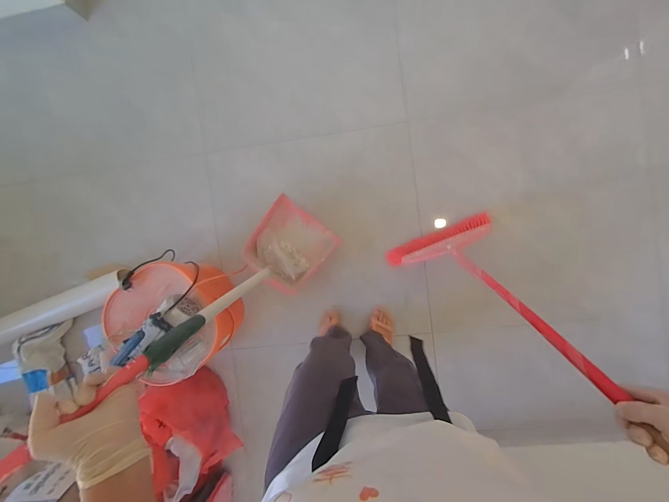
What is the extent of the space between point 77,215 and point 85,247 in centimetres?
15.8

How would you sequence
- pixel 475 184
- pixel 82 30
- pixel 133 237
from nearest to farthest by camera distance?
1. pixel 475 184
2. pixel 82 30
3. pixel 133 237

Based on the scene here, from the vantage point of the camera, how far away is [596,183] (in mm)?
1061

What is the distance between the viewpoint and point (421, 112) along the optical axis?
3.763 ft

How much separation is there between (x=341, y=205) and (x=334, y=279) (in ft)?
1.01

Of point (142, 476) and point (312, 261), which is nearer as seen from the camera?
point (142, 476)

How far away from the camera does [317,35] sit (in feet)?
3.66

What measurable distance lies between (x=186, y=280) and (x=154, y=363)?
1.822ft

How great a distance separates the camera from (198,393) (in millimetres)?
1100

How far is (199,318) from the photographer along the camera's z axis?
20.91 inches

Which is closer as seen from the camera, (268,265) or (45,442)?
(45,442)

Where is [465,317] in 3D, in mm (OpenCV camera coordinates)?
(502, 252, 1148)

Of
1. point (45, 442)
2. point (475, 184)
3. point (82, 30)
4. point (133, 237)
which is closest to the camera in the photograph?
point (45, 442)

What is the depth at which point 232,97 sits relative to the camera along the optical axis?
1.04 metres

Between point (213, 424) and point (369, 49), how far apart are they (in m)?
1.53

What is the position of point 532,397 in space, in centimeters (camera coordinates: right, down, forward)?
(66.3, 49.1, 100.9)

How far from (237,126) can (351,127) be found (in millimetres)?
424

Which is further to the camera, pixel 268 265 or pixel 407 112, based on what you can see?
pixel 407 112

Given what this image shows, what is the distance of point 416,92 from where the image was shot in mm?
1143

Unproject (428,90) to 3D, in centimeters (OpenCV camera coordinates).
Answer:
(35.5, -60.7, 113.5)

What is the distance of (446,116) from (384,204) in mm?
401

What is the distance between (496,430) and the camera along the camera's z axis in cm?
105.7

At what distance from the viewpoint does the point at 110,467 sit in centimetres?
31.0
